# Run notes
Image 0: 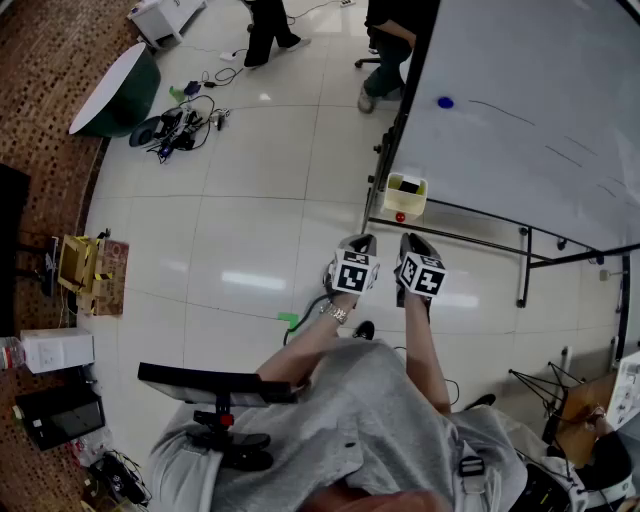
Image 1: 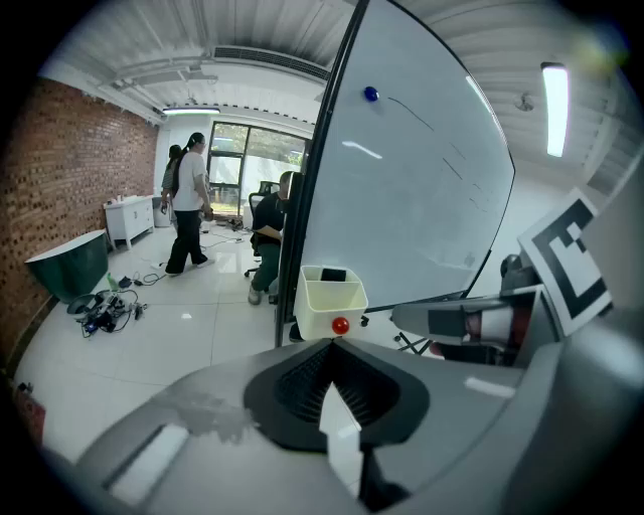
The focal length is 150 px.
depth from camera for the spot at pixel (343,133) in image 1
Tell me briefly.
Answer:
20.6 cm or so.
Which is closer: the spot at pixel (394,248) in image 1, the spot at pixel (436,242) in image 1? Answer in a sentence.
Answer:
It's the spot at pixel (394,248) in image 1.
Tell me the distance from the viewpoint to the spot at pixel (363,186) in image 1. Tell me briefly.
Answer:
26.6 cm, roughly.
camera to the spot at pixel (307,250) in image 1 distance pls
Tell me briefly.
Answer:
About 28.1 cm from the camera.
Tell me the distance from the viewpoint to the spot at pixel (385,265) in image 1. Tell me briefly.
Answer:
About 39.4 cm.
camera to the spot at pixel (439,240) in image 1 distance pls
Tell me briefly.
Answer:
Estimated at 43.7 cm.
